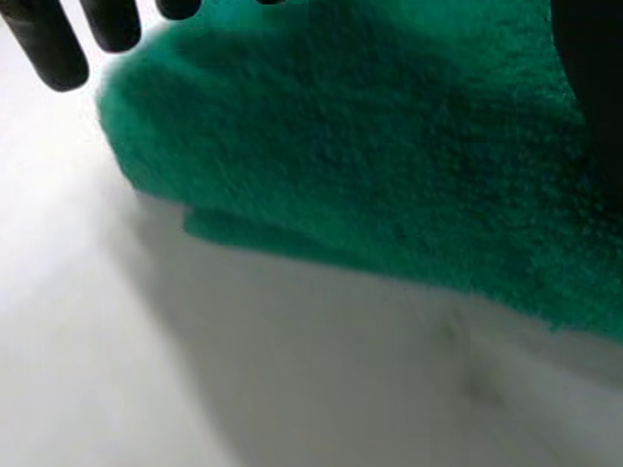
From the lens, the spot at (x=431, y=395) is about 0.130 m away.
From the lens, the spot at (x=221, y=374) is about 0.146 m away.
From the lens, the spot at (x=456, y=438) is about 0.124 m away.
